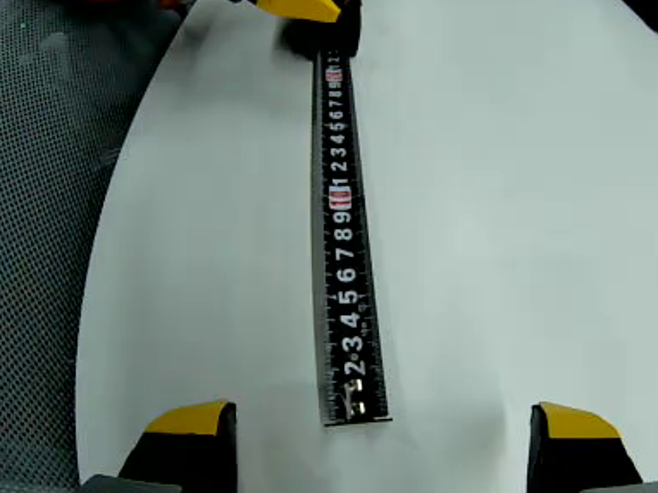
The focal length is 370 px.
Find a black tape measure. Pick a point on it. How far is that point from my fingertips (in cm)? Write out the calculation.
Where the fingertips would meet: at (394, 393), depth ≈ 12.5 cm
Black tape measure: at (347, 321), depth ≈ 14.6 cm
Forward = object depth - fingertip depth = 14.6 - 12.5 = 2.1 cm
Right of the fingertips ≈ -1.9 cm
Down from the fingertips ≈ -2.3 cm
Straight-line distance = √(forward² + right² + down²) = √(2.1² + (-1.9)² + (-2.3)²) = 3.6 cm
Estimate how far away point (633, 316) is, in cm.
15.7
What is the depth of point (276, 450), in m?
0.13
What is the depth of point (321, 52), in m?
0.23
